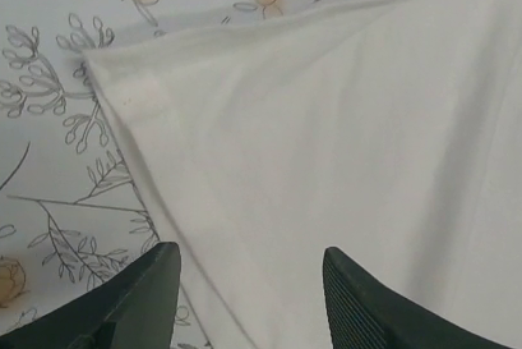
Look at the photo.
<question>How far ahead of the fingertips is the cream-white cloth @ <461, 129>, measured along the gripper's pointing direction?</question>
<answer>12.1cm</answer>
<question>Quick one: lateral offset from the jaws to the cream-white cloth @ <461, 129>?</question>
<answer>right by 11.5cm</answer>
